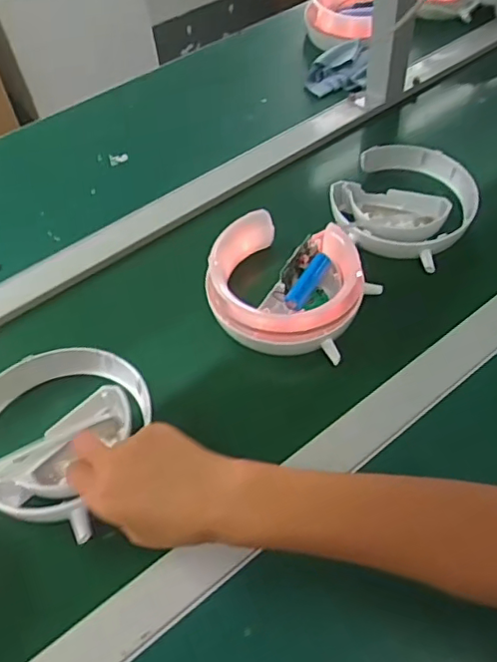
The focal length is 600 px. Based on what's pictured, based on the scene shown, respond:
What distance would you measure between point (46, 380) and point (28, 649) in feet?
0.70

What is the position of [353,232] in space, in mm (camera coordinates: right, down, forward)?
(113, -106, 635)

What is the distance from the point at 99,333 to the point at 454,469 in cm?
49.6

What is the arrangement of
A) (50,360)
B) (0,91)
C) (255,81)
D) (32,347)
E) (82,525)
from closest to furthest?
(82,525)
(50,360)
(32,347)
(255,81)
(0,91)

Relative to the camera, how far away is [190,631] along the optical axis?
424 mm

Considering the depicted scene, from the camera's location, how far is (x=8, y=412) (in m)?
0.54

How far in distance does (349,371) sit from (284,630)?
278 mm

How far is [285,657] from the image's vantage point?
0.41 metres

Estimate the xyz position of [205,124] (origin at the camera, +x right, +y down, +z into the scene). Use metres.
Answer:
(-0.061, -0.291, 0.828)

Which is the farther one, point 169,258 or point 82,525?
point 169,258

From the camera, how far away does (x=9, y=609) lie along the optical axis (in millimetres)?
465

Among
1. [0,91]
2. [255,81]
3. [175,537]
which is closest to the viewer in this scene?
[175,537]

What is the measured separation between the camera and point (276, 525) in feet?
1.26

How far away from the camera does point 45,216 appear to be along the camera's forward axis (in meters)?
0.70

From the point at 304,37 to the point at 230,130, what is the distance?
0.23 m

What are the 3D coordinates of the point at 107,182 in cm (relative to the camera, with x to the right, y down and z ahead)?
(-17.4, -18.3, 73.2)

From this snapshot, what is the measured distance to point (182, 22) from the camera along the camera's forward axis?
245.5 cm

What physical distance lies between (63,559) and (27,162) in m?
0.51

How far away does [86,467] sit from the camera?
0.42 m

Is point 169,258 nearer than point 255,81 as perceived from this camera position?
Yes

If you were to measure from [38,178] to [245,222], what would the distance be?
300 mm

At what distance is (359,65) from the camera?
81.9 centimetres

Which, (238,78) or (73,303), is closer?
(73,303)
